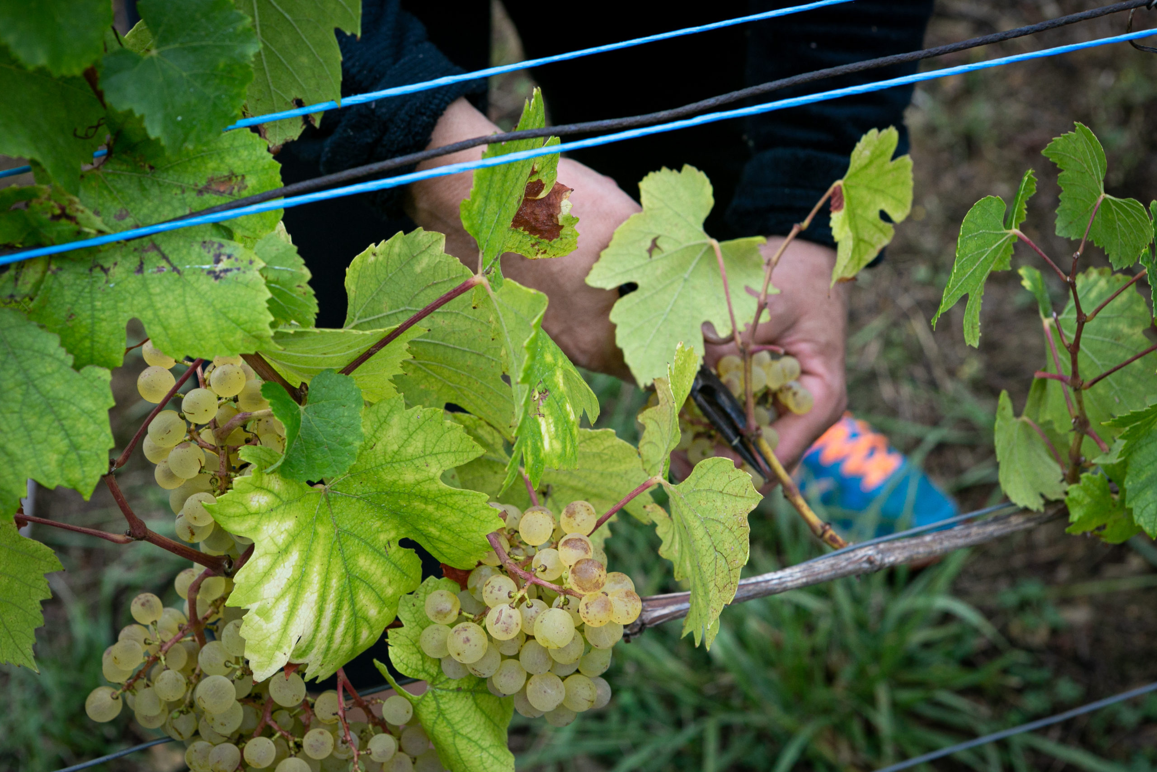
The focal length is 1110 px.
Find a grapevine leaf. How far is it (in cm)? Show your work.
Location: (350, 538)
Opposite edges: (244, 636), (464, 434)
Apparent size = sqrt((464 - 244)^2 + (636 - 434)^2) = 299 px
Real size: about 14.6 cm
Distance from the camera = focal length * real size / apparent size = 1110 * 14.6 / 299 = 54.2 cm
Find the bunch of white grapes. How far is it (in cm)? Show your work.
Location: (537, 617)
Opposite edges: (495, 693), (593, 508)
Apparent size = sqrt((593 - 495)^2 + (693 - 508)^2) = 209 px
Real size: about 10.8 cm
Distance from the camera = focal length * real size / apparent size = 1110 * 10.8 / 209 = 57.4 cm
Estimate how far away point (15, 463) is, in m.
0.469
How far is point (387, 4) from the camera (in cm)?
80.7
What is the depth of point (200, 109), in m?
0.472
